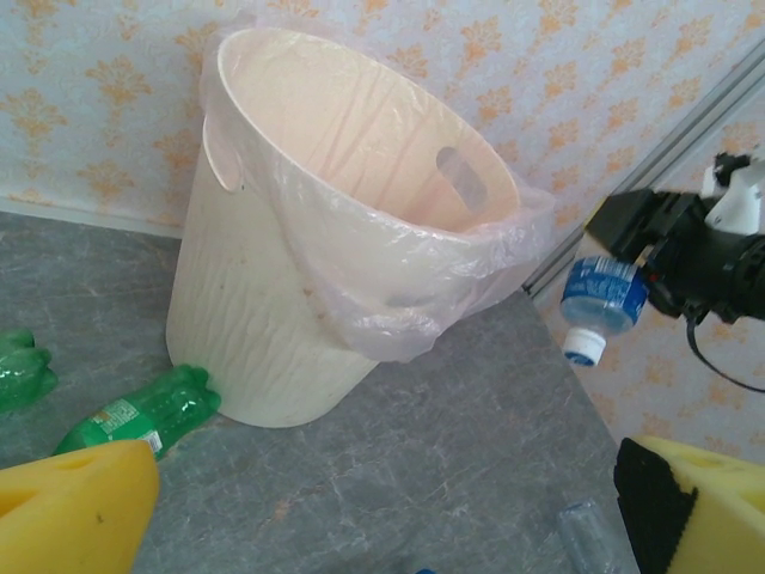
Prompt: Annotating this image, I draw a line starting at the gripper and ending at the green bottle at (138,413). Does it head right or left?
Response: left

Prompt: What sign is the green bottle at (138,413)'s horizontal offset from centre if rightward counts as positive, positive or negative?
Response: negative

